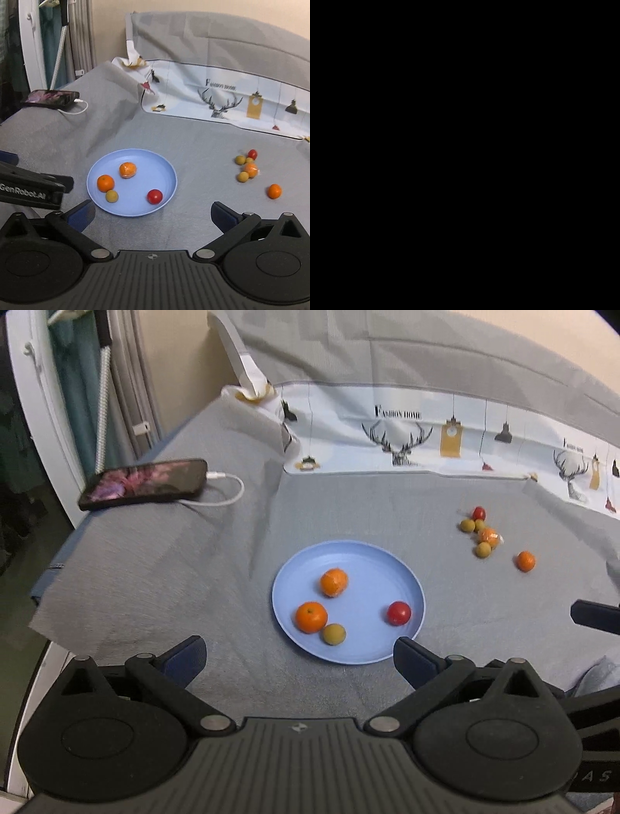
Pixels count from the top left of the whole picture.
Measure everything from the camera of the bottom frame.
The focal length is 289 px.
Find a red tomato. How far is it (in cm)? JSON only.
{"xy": [399, 613], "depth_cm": 34.2}
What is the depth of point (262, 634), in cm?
32.5
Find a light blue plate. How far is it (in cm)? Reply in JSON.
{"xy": [364, 631], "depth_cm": 34.8}
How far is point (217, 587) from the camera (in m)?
0.300
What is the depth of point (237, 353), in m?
0.456
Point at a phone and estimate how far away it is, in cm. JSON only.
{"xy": [143, 484], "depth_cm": 28.5}
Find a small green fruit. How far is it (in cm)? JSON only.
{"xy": [334, 634], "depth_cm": 32.7}
